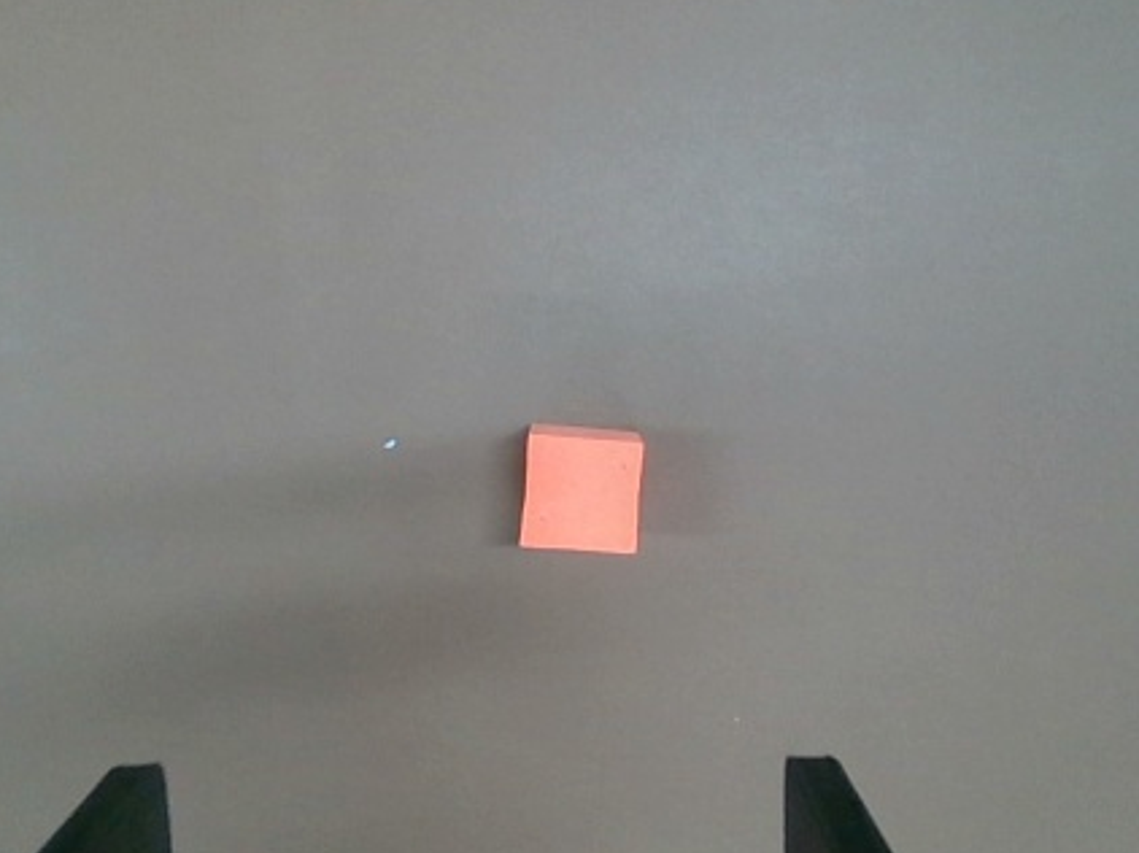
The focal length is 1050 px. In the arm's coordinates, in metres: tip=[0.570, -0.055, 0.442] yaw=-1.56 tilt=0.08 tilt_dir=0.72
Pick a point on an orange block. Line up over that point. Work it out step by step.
Orange block: at (584, 473)
Going straight down, the gripper lands at: (557, 468)
Offset right in the image ≈ 0.014 m
Offset up in the image ≈ -0.003 m
Image right, in the arm's axes = (cos(yaw), sin(yaw)) = (cos(-1.56), sin(-1.56)) = (0.011, -1.000)
Image up, in the arm's axes = (-sin(yaw), cos(yaw)) = (1.000, 0.011)
Move = offset right · image right + offset up · image up = 0.014 · (0.011, -1.000) + (-0.003) · (1.000, 0.011) = (-0.003, -0.014) m
New position = tip + move = (0.570, -0.055) + (-0.003, -0.014) = (0.567, -0.069) m
Length of the move = √((-0.003)² + (-0.014)²) = 0.014 m
Lined up to begin with (within 0.02 m)? 0.014 < 0.02, so yes
